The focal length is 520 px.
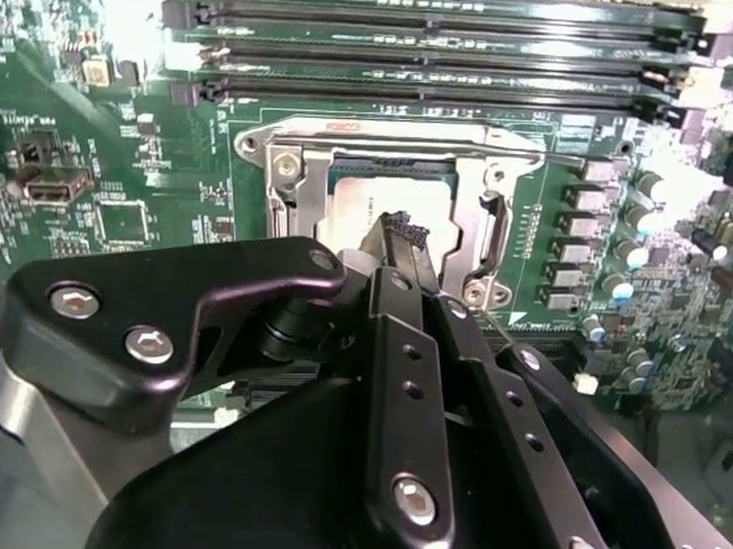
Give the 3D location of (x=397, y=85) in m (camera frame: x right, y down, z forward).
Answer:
(0.009, -0.058, 0.159)

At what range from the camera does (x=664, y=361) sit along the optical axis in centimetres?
22.8

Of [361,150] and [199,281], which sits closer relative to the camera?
[199,281]

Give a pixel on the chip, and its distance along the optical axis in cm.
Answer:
(355,207), 17.3 cm

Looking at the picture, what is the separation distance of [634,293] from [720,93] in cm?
7.7

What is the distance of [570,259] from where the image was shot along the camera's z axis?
0.622 ft

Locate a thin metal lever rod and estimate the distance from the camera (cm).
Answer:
[397,144], 16.8 cm

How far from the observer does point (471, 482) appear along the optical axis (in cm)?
8.2

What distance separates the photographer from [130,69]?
0.154 meters

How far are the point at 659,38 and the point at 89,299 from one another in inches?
6.67

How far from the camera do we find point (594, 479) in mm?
102

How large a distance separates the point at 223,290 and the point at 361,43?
9.7cm

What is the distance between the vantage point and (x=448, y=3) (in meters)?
0.149

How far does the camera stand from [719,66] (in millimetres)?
160

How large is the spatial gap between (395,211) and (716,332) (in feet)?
0.506

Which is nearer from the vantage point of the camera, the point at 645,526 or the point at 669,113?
the point at 645,526

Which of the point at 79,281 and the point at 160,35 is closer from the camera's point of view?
the point at 79,281

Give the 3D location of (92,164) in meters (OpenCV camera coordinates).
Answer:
(-0.091, -0.037, 0.168)

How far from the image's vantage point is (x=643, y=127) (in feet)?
0.569
